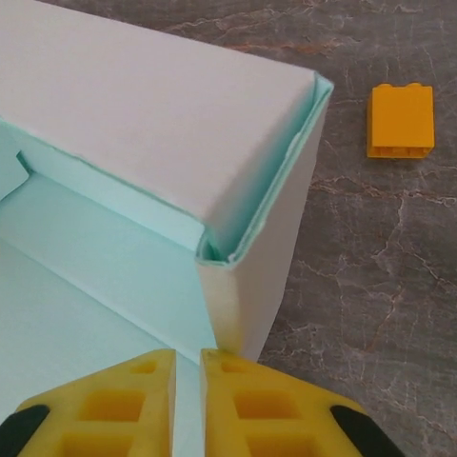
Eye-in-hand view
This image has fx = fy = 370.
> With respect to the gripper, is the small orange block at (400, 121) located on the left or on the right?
right
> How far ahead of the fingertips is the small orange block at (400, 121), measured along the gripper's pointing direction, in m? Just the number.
0.146
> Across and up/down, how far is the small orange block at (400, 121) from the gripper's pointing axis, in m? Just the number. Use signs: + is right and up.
(0.121, 0.034)
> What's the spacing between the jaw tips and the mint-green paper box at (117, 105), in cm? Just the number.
6.4
